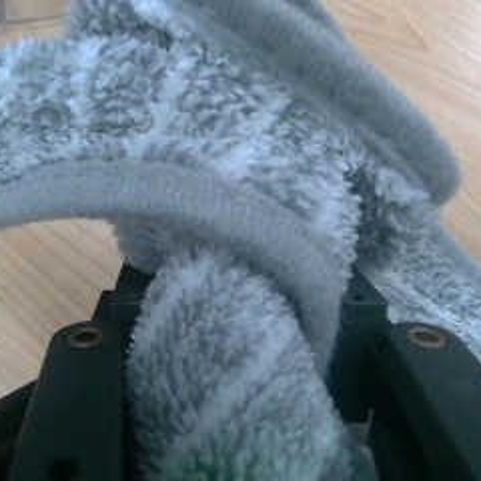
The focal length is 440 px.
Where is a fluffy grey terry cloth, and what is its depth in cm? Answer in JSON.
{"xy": [197, 123], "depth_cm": 7.0}
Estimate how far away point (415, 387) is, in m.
0.06
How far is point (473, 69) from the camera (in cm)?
21.4
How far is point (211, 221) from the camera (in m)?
0.07
